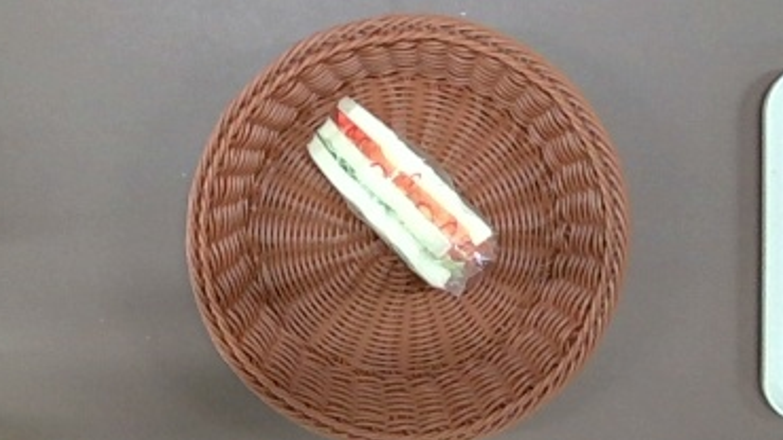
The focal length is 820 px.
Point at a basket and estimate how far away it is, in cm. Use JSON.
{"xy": [263, 307], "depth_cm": 58.7}
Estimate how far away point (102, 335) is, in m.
0.608
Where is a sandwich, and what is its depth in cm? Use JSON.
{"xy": [396, 193], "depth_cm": 49.7}
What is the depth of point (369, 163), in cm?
51.8
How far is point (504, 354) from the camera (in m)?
0.590
